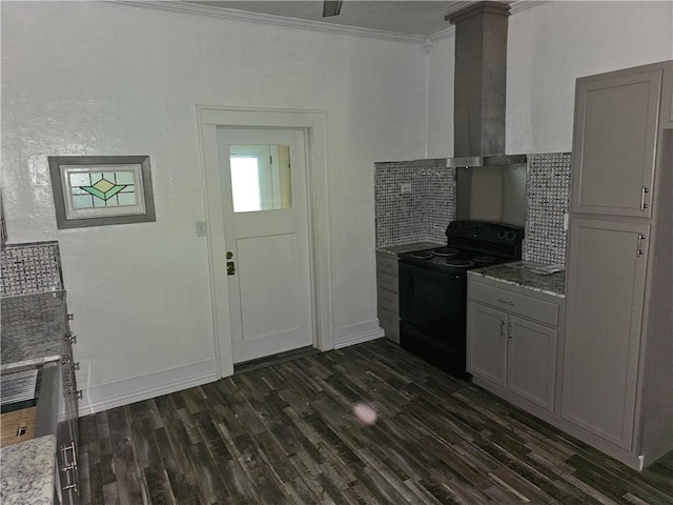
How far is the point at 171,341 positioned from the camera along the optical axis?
11.2 ft

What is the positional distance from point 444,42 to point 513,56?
2.72 ft

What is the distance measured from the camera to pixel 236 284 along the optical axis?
149 inches

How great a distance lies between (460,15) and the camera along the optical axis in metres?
3.44

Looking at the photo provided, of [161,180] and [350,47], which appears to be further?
[350,47]

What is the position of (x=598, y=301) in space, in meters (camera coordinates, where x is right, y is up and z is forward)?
(1.45, -0.27, 2.47)

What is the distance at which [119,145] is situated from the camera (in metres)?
3.05

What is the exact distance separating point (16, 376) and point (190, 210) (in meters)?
1.76

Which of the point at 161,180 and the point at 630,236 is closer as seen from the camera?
the point at 630,236

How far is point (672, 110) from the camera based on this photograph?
2.08m

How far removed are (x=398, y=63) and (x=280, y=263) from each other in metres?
2.12

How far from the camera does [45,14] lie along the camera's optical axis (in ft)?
9.05

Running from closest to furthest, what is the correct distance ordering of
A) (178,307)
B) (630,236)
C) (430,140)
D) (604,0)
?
(630,236), (604,0), (178,307), (430,140)

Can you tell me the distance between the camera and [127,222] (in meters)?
3.15

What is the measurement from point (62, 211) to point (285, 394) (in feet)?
6.54

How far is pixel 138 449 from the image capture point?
2.76 m

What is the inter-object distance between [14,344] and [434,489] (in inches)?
85.1

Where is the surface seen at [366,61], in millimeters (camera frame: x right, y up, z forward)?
(264, 1684, 3951)

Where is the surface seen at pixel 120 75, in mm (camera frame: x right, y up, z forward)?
(-1445, 1185, 2996)

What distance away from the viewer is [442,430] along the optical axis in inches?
112

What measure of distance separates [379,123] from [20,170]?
2791 millimetres

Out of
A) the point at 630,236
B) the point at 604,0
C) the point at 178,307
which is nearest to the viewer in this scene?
the point at 630,236

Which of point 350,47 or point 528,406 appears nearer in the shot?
point 528,406
